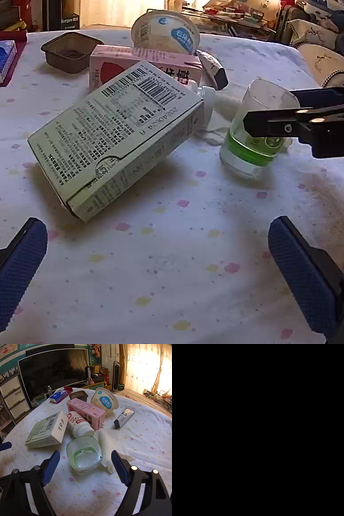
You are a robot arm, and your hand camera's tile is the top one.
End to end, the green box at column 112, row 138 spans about 11.7 cm.
